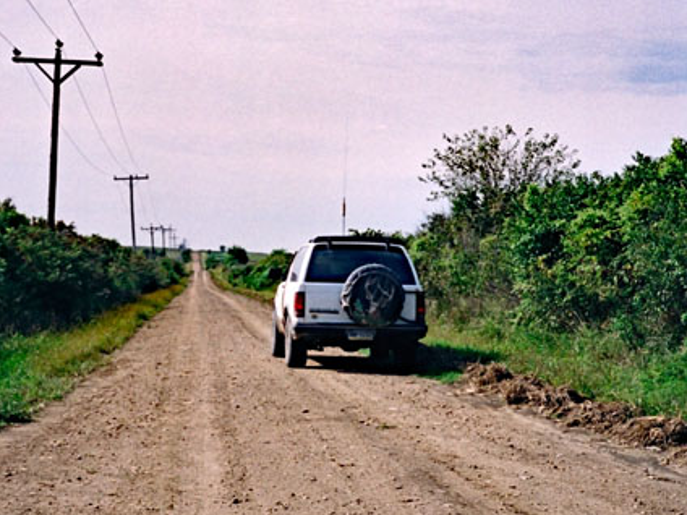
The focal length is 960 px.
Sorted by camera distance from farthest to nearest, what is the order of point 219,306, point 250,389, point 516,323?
1. point 219,306
2. point 516,323
3. point 250,389

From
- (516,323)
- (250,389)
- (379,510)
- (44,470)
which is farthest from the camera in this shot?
(516,323)

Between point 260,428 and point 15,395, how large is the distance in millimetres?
3473

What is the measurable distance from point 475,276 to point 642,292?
8.41 meters

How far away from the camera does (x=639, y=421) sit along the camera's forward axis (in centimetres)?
951

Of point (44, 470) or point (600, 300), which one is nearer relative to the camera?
point (44, 470)

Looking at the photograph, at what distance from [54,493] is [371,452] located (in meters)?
2.80

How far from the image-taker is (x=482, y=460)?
8218mm

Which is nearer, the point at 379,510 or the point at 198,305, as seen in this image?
the point at 379,510

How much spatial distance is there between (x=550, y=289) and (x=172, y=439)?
403 inches

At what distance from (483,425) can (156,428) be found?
3.38 m

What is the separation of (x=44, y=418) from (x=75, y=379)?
3449 mm

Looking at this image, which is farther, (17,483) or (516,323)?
(516,323)

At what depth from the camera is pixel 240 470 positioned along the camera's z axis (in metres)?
7.77

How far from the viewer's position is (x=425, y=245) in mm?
28482

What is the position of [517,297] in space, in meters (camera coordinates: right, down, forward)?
(3.64, 0.83, 20.26)

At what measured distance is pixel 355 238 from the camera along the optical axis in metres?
16.0

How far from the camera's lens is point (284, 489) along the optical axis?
23.3ft

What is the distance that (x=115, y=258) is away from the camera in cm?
5111

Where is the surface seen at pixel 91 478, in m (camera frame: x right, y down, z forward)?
(-1.98, 1.74, 7.50)

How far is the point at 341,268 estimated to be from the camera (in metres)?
15.6

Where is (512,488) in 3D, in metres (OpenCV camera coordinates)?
(1.26, 1.73, 7.21)

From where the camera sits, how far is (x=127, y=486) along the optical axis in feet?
23.6
